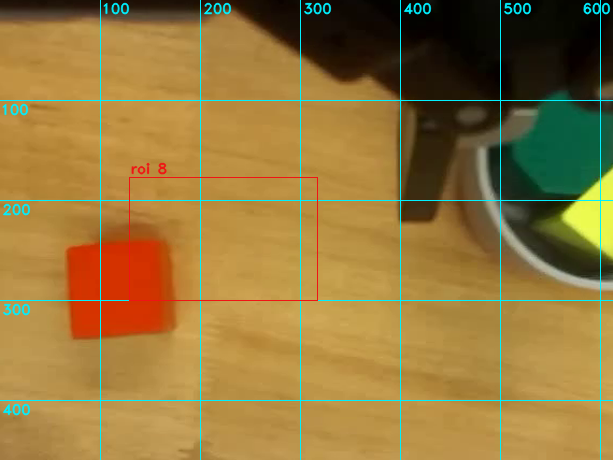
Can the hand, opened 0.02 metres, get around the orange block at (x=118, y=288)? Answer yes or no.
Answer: no
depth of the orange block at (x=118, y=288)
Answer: 0.276 metres from the camera.
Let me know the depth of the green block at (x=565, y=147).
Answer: 0.272 metres.
